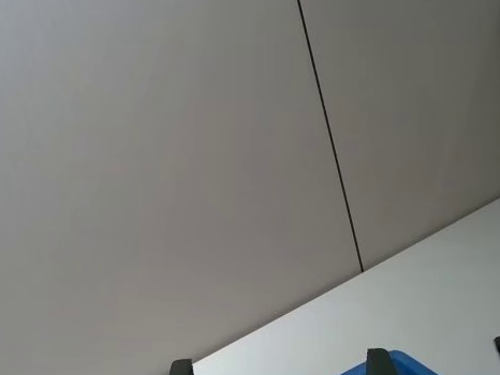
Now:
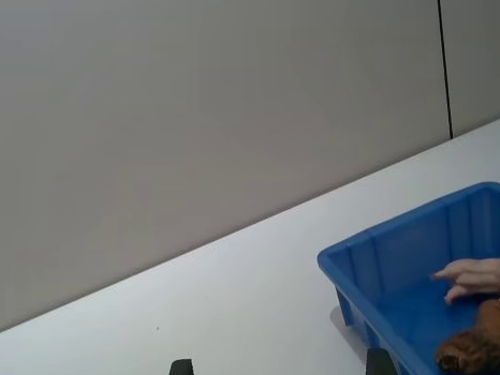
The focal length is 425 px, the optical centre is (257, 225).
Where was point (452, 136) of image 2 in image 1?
[362, 268]
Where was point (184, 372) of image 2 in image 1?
on the gripper
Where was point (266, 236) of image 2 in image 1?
out of view
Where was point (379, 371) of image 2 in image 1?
on the gripper
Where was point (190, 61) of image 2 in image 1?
[84, 216]
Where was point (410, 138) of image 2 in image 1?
[321, 274]
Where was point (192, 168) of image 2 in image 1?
[87, 327]
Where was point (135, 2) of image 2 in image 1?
[22, 161]
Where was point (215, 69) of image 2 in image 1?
[112, 222]
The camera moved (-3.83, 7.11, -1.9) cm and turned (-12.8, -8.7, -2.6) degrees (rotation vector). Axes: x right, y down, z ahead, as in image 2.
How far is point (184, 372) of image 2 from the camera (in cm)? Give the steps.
In image 1: it moves with the camera, so can't triangulate
Estimated depth ≈ 17.0 cm
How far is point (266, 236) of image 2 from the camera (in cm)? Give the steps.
In image 1: out of view, so can't triangulate
Estimated depth ≈ 54.5 cm
